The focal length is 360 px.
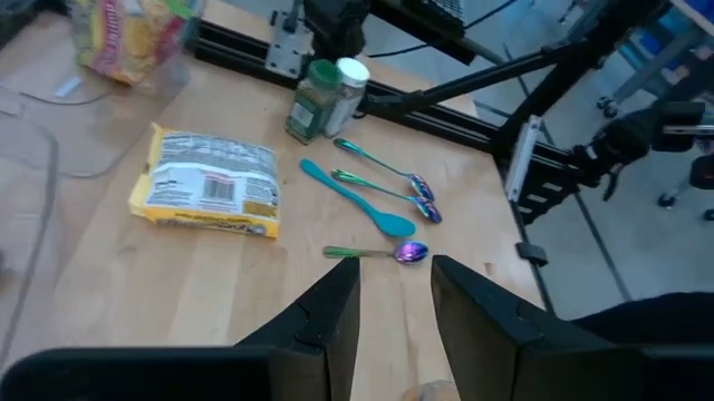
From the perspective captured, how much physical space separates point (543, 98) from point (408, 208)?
309 millimetres

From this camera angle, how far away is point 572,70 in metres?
0.551

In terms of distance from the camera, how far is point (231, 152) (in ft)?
1.305

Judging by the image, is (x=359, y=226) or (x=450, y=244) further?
(x=450, y=244)

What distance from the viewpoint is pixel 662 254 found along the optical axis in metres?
2.489

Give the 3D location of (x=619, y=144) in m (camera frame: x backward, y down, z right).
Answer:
(-0.698, -0.117, 0.507)

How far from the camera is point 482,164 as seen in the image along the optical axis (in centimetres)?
66.3

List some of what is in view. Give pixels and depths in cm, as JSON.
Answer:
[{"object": "turquoise spoon", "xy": [359, 201], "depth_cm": 47.9}, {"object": "iridescent spoons", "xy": [384, 167], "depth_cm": 54.6}]

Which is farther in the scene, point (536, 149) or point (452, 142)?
point (536, 149)

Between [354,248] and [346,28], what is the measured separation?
30.1 cm

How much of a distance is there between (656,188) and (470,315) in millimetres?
3977

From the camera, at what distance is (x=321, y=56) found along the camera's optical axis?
1.788 feet

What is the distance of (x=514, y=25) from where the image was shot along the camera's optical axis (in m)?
3.841

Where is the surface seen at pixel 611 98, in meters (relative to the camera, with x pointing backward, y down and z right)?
(-3.566, -1.055, 2.512)

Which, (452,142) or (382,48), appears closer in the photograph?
(452,142)

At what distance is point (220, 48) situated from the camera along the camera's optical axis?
53.4 cm

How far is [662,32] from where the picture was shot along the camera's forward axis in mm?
3479

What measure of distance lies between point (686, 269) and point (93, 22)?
340.2cm
